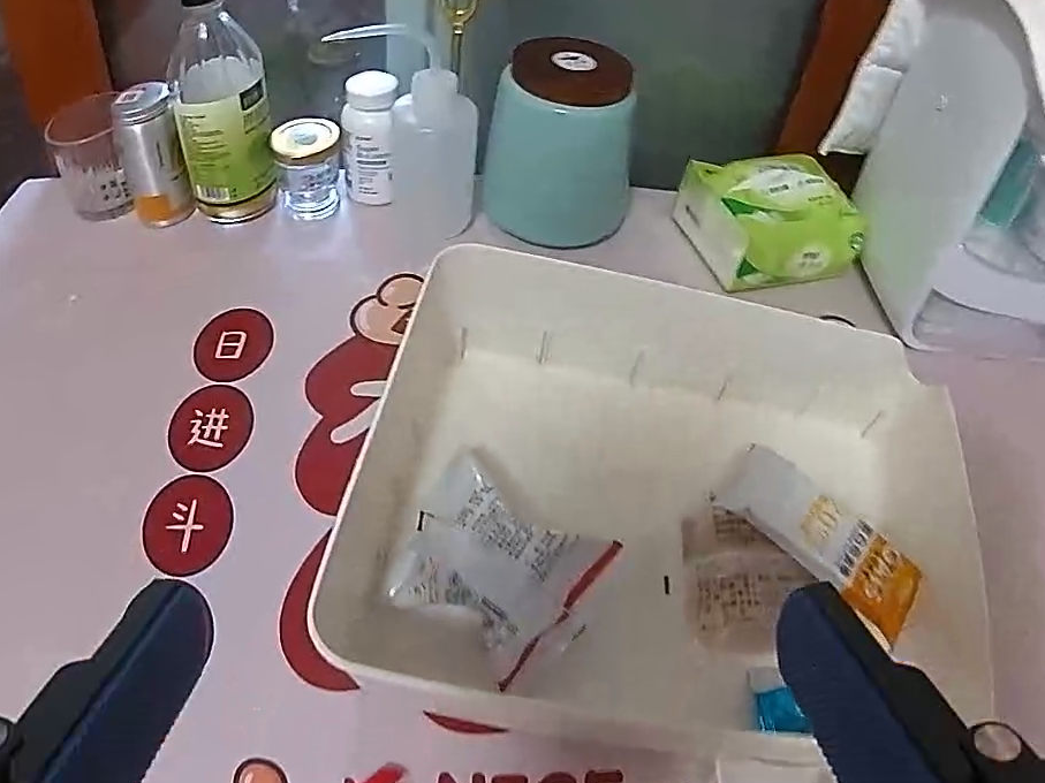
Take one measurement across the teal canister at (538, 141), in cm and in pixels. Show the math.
Actual size ~ 10.1 cm
Endpoints: (489, 139), (630, 147)
Apparent size = sqrt((630 - 489)**2 + (147 - 139)**2) = 141 px
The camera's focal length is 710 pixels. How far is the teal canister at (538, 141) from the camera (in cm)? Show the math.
Distance from the camera = focal length * actual size / apparent size = 710 * 10.1 / 141 = 50.9 cm
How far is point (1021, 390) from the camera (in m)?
0.48
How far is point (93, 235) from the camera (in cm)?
52.1
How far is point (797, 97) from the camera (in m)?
0.53
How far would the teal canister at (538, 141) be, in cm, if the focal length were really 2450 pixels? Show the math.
Distance from the camera = focal length * actual size / apparent size = 2450 * 10.1 / 141 = 175.5 cm
